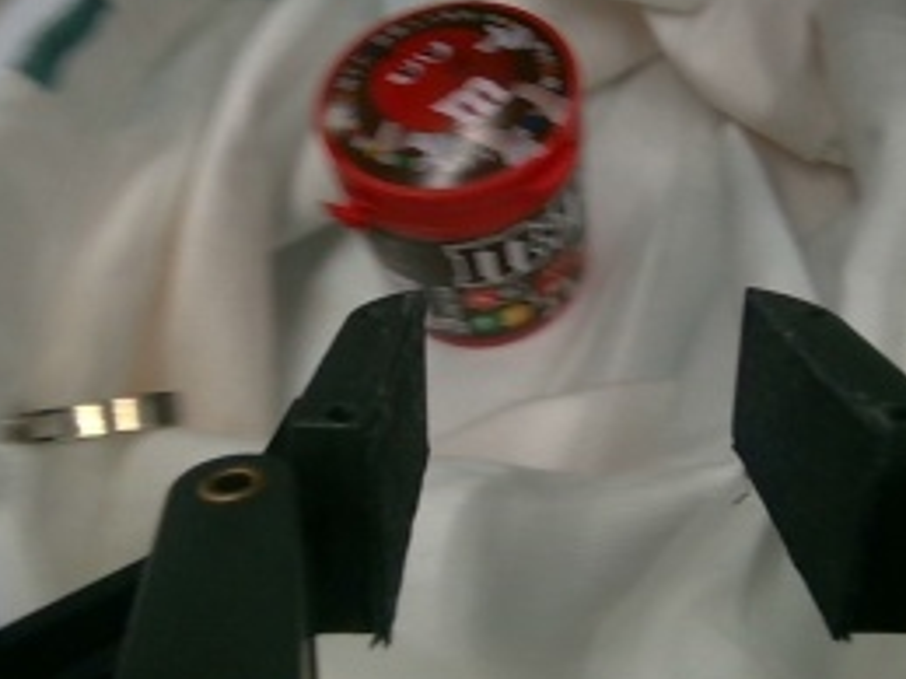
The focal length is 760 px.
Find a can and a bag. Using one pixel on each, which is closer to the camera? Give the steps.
Can: pixel (449, 99), depth: about 17.3 cm
Bag: pixel (844, 159), depth: about 22.6 cm
Depths: 17.3 < 22.6
Closer to the camera: can
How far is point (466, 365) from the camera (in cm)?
22.3
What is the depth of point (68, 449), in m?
0.159
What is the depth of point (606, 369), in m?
0.214
